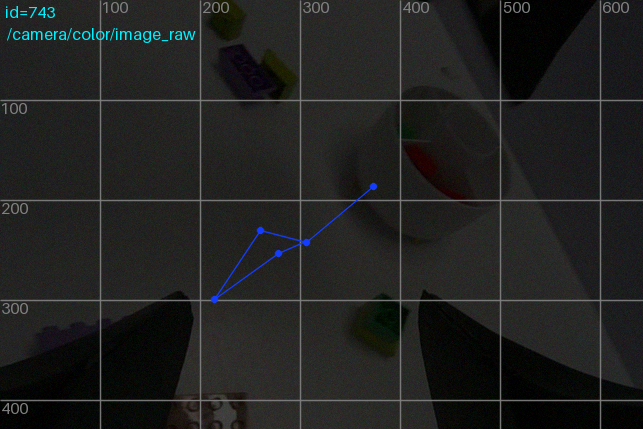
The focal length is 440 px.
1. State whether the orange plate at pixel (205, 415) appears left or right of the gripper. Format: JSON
{"result": "left"}
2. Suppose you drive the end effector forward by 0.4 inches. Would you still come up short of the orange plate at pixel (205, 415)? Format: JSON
{"result": true}
